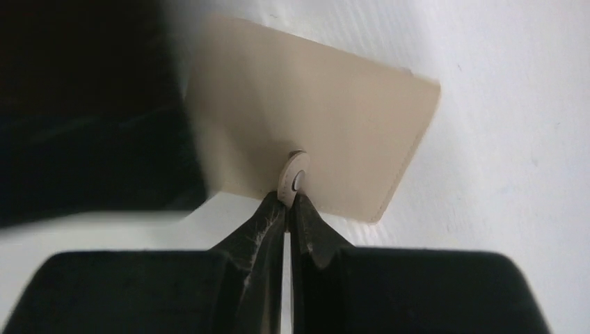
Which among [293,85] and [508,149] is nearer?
[293,85]

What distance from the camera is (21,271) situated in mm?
154

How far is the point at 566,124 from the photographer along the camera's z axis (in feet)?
0.550

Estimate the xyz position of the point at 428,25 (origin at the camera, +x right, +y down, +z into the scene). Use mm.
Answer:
(68, -70, 148)

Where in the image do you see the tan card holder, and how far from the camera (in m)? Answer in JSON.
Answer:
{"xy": [313, 118], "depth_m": 0.143}

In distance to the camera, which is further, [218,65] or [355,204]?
[355,204]

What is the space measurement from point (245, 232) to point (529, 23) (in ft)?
0.580

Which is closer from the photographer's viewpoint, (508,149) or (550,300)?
(508,149)

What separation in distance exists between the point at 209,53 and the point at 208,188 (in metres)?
0.065

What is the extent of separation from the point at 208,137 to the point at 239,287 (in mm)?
108

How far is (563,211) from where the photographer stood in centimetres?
17.9

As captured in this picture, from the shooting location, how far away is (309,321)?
0.066 meters

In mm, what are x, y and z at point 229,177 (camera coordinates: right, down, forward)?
(-31, 6, 150)

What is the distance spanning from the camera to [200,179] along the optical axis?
150 mm

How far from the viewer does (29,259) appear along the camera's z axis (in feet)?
0.502

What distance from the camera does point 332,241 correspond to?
8.7 centimetres

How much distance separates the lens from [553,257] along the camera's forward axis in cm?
18.6

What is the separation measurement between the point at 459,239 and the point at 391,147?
7.6 cm
